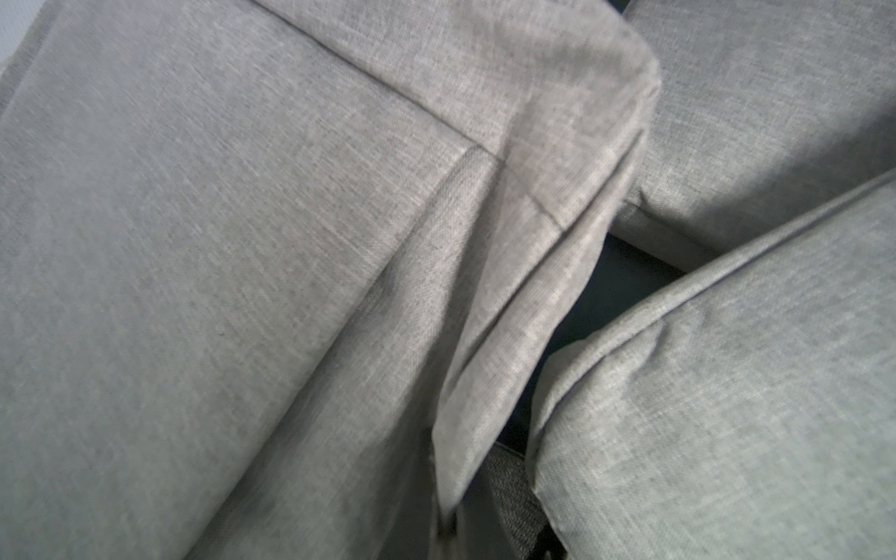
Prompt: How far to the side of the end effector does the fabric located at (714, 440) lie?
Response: Right: 67 mm

